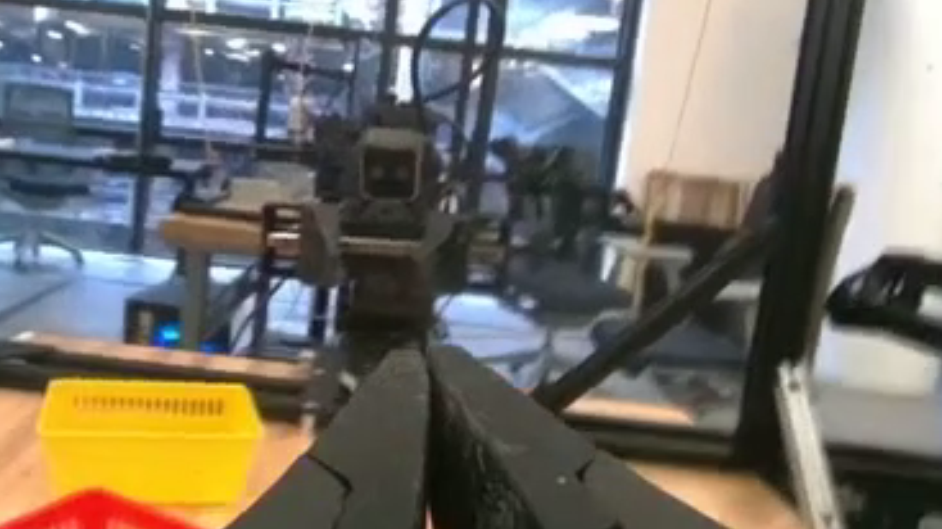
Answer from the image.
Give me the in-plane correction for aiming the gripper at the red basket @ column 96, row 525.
left: 0.155 m; down: 0.251 m
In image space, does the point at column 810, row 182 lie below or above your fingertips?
above
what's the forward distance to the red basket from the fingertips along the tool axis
around 0.284 m
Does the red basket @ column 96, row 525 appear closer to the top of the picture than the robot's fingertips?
no
